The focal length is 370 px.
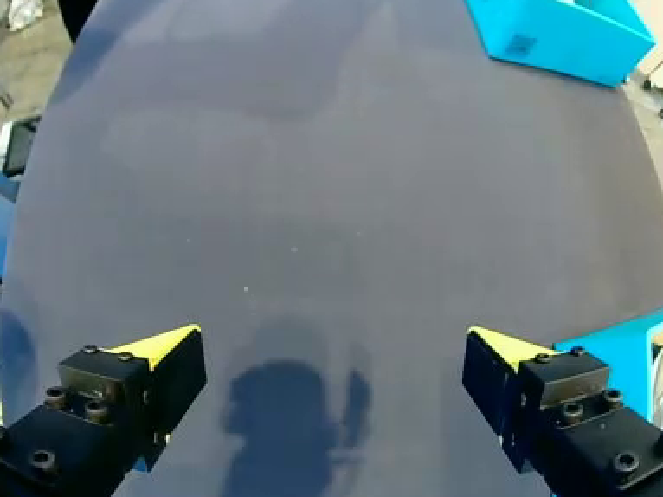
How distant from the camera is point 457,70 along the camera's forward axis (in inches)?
17.28

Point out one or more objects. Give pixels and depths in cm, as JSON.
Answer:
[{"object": "dark tabletop", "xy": [329, 122], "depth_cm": 39.6}]

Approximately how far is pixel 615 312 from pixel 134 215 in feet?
1.958

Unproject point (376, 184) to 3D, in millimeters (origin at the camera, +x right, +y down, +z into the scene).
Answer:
(48, -68, 381)

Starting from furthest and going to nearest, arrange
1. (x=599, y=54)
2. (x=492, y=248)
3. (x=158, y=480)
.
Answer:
(x=599, y=54) > (x=492, y=248) > (x=158, y=480)

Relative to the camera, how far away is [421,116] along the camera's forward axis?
1.347 ft

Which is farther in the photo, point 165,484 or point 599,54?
point 599,54

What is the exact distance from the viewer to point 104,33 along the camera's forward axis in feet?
1.328

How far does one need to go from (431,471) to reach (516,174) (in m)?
0.356

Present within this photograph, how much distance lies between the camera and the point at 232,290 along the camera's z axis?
34.0 cm

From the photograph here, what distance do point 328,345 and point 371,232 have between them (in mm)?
120

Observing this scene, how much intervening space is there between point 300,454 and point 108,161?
0.373 meters

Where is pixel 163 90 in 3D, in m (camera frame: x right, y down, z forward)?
(-0.211, -0.189, 0.387)

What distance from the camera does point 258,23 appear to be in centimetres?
42.8

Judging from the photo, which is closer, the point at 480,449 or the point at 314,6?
the point at 480,449

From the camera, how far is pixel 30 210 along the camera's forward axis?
0.331m

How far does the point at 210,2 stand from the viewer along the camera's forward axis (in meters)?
0.434

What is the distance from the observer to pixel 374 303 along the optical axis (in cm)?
35.0
